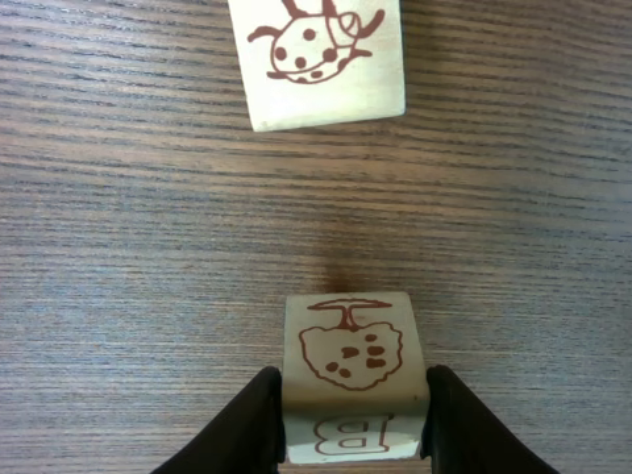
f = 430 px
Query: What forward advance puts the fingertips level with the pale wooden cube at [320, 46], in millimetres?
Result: About 15 millimetres.
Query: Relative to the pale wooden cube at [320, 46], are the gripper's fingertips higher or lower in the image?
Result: The gripper's fingertips are lower in the image.
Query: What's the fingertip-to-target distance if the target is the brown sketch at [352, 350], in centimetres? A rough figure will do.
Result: Distance is 1 centimetre.
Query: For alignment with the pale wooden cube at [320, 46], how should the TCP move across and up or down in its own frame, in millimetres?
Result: You'd move 6 millimetres left and 69 millimetres up.
